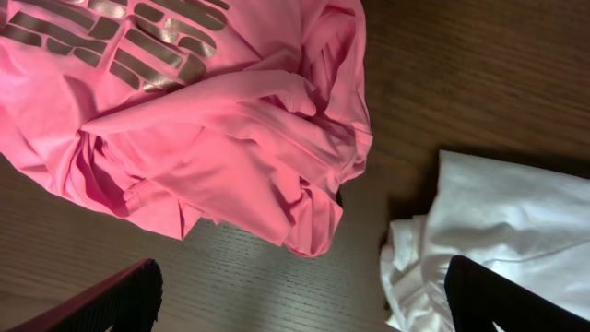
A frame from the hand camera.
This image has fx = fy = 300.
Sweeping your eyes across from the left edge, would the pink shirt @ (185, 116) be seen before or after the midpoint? Before
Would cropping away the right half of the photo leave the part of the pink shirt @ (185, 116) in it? Yes
